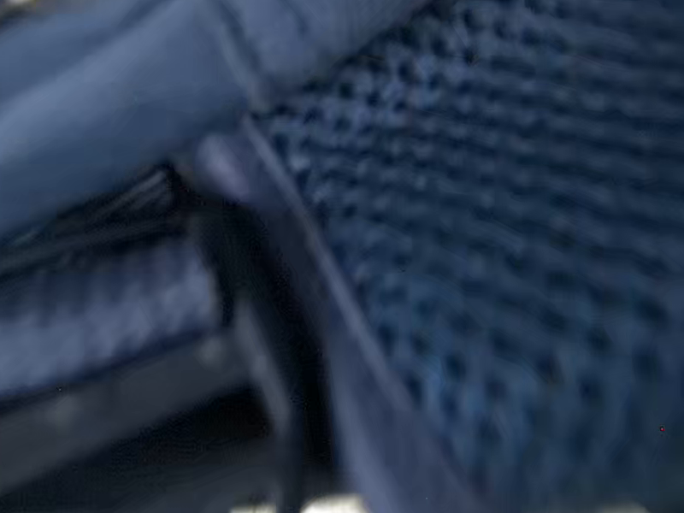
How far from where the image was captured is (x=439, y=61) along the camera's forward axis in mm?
58

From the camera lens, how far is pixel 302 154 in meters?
0.06

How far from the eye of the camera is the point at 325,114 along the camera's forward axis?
59mm

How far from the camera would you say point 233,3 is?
4.9 cm

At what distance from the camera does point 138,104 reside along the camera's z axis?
0.05m
